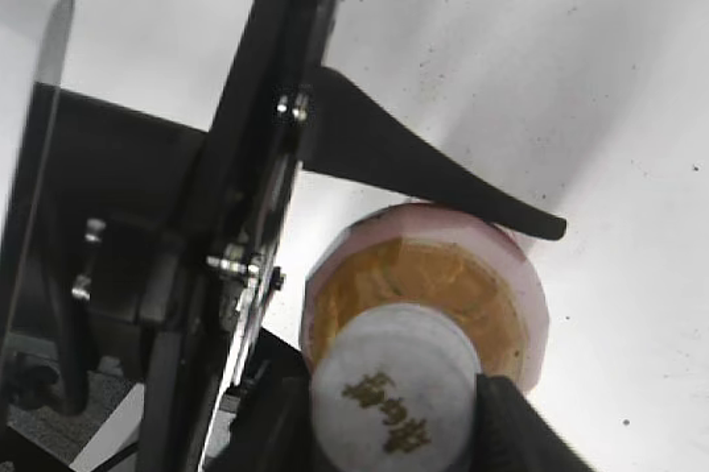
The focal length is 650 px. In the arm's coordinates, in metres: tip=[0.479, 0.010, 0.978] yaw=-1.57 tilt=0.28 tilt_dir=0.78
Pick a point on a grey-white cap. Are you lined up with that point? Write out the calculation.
Grey-white cap: at (394, 381)
Going straight down, the gripper lands at: (396, 427)
Error right in the picture ≈ 0.001 m
Error up in the picture ≈ 0.013 m
Picture right, in the arm's axes = (cos(yaw), sin(yaw)) = (cos(-1.57), sin(-1.57)) = (0.001, -1.000)
Picture up, in the arm's axes = (-sin(yaw), cos(yaw)) = (1.000, 0.001)
Move = error right · picture right + error up · picture up = 0.001 · (0.001, -1.000) + 0.013 · (1.000, 0.001) = (0.013, -0.001) m
New position = tip + move = (0.479, 0.010) + (0.013, -0.001) = (0.492, 0.009) m
Distance to move = √(0.013² + (-0.001)²) = 0.013 m
Lined up (within 0.02 m)? 0.013 < 0.02, so yes
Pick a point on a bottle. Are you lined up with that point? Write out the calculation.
Bottle: at (394, 293)
Going straight down, the gripper lands at: (396, 427)
Error right in the picture ≈ -0.005 m
Error up in the picture ≈ 0.020 m
Picture right, in the arm's axes = (cos(yaw), sin(yaw)) = (cos(-1.57), sin(-1.57)) = (0.001, -1.000)
Picture up, in the arm's axes = (-sin(yaw), cos(yaw)) = (1.000, 0.001)
Move = error right · picture right + error up · picture up = -0.005 · (0.001, -1.000) + 0.020 · (1.000, 0.001) = (0.020, 0.005) m
New position = tip + move = (0.479, 0.010) + (0.020, 0.005) = (0.499, 0.015) m
Distance to move = √(0.020² + 0.005²) = 0.021 m
Lined up (within 0.02 m)? 0.021 ≥ 0.02, so no
